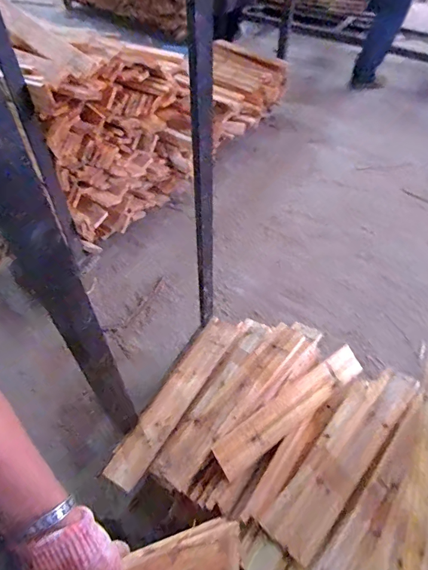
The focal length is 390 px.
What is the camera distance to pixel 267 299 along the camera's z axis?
2.039 meters

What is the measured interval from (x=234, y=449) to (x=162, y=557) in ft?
1.343

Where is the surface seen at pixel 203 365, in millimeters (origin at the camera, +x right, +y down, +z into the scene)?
(-30, 234, 1119)

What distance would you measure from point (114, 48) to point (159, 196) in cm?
63.3

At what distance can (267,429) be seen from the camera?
0.958m

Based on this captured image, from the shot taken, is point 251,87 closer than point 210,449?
No

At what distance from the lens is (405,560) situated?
0.666 m

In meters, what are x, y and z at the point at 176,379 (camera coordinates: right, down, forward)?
(-0.106, 0.270, 1.105)

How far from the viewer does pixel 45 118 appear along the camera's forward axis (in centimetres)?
112.1

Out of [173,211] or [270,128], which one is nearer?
[173,211]

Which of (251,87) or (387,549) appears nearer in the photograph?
(387,549)

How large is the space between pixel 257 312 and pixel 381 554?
4.404ft

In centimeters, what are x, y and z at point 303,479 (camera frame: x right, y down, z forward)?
(20.9, 45.6, 90.9)

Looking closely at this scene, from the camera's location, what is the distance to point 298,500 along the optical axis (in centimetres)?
87.0

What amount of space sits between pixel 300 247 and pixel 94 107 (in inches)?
50.33

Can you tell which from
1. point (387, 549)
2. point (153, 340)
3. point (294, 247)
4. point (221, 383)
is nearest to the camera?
point (387, 549)

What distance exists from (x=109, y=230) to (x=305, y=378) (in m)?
0.992

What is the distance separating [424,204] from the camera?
2224 millimetres

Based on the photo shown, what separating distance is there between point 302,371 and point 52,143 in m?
1.009

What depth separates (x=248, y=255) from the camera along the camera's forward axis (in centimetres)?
222.8

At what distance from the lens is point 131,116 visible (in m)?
1.418

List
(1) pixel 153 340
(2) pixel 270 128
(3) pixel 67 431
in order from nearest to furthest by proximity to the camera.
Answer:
(3) pixel 67 431, (1) pixel 153 340, (2) pixel 270 128

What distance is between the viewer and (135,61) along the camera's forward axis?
1.349 m
